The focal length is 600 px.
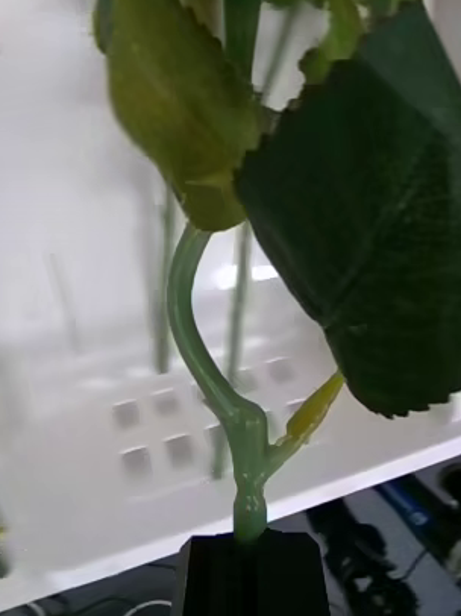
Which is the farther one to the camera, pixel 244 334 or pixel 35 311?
pixel 244 334

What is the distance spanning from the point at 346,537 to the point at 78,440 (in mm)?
336

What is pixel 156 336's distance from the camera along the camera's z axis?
37.3cm

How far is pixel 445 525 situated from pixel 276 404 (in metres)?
0.316

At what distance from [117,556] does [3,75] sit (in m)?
0.240

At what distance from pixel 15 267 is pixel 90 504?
0.435 feet

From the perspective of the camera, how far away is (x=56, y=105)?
0.291m

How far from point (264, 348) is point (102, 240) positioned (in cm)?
13.0

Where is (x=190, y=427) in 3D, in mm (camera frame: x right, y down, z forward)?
(-24, 69, 359)

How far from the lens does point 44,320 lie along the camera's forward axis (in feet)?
1.137

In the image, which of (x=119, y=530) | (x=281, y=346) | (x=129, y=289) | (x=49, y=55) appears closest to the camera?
(x=49, y=55)

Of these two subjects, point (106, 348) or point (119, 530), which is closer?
point (119, 530)

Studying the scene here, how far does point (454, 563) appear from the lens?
56.8cm

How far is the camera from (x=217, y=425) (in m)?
0.358

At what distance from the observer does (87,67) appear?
285 mm

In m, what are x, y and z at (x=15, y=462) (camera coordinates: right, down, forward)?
(-0.123, 0.088, 0.350)

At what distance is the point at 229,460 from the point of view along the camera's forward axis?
0.339 meters

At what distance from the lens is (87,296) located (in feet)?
1.138

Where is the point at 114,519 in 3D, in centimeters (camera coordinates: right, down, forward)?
(-6.0, 10.8, 31.7)

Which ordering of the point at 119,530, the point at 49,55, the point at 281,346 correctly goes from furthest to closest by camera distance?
1. the point at 281,346
2. the point at 119,530
3. the point at 49,55

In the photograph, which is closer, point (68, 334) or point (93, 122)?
point (93, 122)

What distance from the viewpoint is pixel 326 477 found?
323 mm
